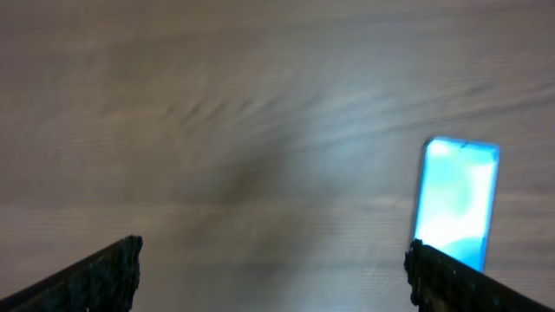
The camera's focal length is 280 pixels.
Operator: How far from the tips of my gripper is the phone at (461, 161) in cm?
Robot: 29.2
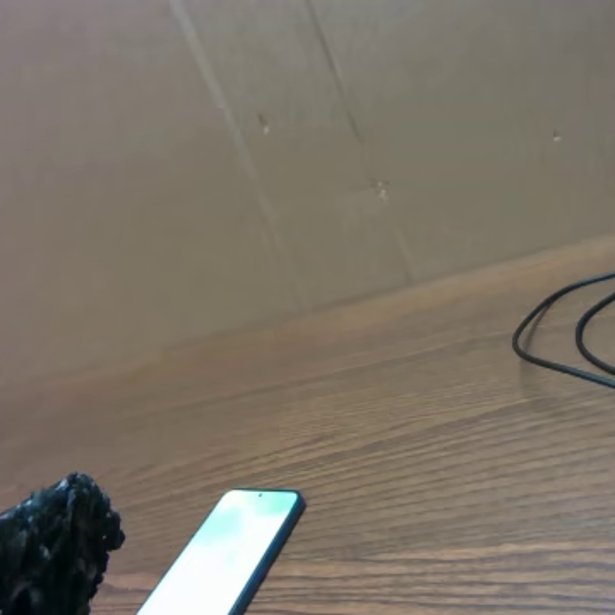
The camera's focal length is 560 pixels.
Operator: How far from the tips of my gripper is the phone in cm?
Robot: 30.6
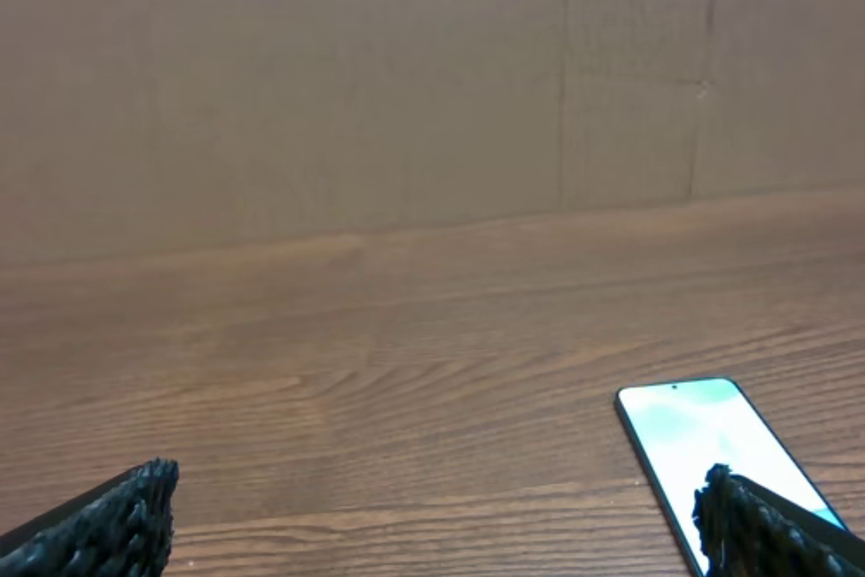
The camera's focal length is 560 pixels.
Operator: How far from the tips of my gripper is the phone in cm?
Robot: 27.7
